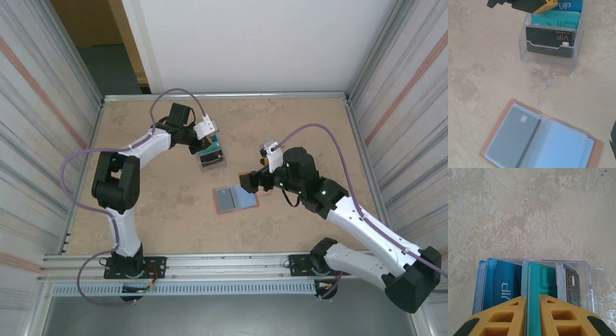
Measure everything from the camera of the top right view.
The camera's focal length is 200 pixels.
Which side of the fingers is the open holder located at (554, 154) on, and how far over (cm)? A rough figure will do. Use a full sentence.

Measured sideways from the fingers, the position of the open holder located at (554, 154) is 6 cm to the right.

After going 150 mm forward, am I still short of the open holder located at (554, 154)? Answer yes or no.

No.

